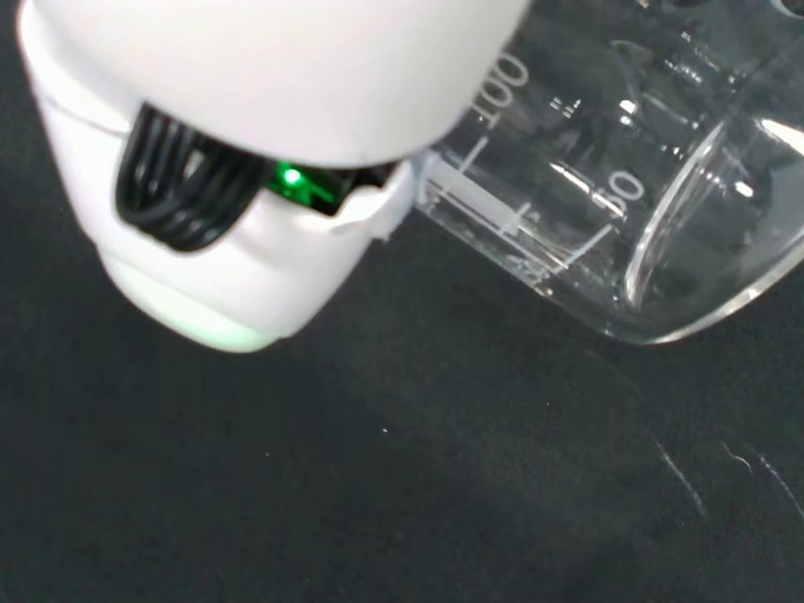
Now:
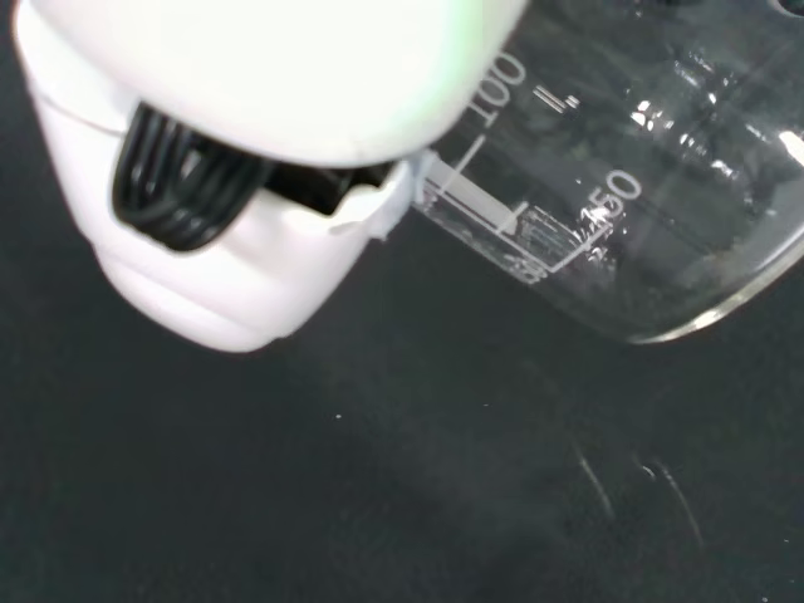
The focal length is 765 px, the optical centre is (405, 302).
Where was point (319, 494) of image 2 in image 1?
[372, 514]
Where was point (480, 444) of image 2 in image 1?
[544, 446]
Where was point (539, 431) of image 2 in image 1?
[610, 427]
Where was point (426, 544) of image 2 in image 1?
[495, 561]
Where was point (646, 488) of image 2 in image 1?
[741, 480]
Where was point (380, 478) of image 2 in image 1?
[436, 491]
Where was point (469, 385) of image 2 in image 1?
[525, 383]
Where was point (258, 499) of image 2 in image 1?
[306, 524]
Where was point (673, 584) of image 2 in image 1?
[786, 586]
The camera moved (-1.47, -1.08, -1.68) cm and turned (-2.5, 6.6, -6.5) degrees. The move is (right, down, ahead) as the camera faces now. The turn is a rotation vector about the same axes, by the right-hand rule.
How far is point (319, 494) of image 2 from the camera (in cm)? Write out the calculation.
Same point in image 1: (372, 514)
Lens distortion: small
With the camera's turn undone = (372, 514) rotated by (2.5, -6.6, 6.5) degrees = (262, 471)
Disparity in x = 262 - 319 = -57 px
Pixels from centre = 262 - 405 = -143 px
Depth = (focal length * move right - pixels from centre * move ahead) / disparity = (765 * (-1.47) - (-143) * (-1.68)) / (-57) = (-1124.55 - 240.24) / (-57) = -1364.79 / (-57) = 23.9 cm
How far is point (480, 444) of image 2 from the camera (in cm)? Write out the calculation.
Same point in image 1: (544, 446)
Lens distortion: small
With the camera's turn undone = (544, 446) rotated by (2.5, -6.6, 6.5) degrees = (439, 420)
Disparity in x = 439 - 480 = -41 px
Pixels from centre = 439 - 405 = 34 px
Depth = (focal length * move right - pixels from centre * move ahead) / disparity = (765 * (-1.47) - 34 * (-1.68)) / (-41) = (-1124.55 - (-57.12)) / (-41) = -1067.43 / (-41) = 26.0 cm
